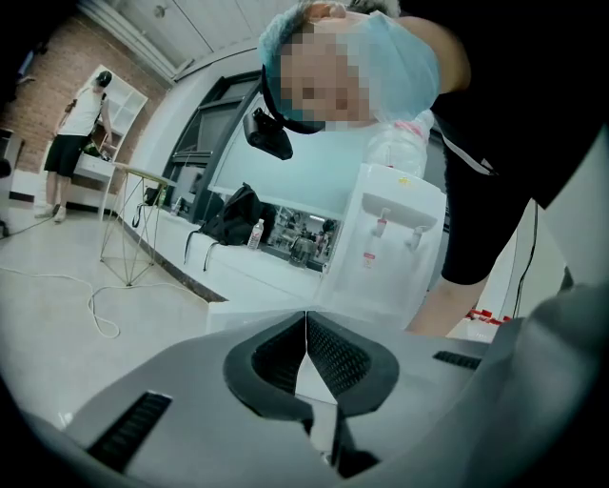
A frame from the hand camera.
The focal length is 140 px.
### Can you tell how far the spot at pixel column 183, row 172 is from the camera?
151.0 centimeters

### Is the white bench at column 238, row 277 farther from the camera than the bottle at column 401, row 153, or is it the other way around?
the white bench

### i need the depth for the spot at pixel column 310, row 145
115.9 centimeters

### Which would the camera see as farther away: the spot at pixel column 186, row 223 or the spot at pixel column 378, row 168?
the spot at pixel column 186, row 223

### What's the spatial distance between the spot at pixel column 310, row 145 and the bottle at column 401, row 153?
96.8 centimeters

